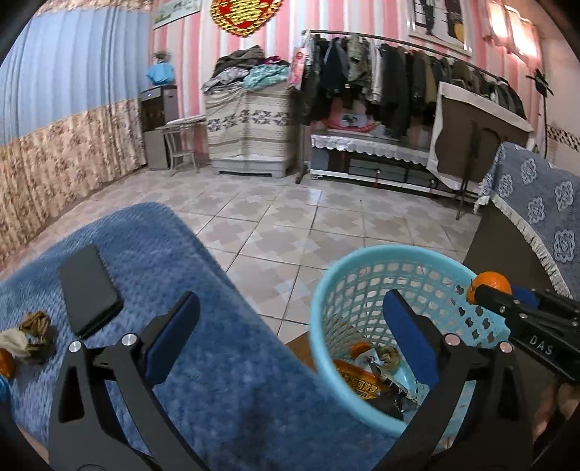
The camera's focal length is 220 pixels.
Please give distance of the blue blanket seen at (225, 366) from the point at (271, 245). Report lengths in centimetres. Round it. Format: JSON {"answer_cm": 98}
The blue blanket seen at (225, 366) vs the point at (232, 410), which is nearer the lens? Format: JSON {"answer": "point at (232, 410)"}
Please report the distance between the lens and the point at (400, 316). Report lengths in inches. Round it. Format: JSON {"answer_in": 3}
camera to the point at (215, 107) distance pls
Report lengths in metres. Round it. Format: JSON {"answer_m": 1.70}
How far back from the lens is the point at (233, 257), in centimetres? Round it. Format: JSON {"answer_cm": 105}
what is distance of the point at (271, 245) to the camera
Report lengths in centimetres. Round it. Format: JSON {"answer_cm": 114}
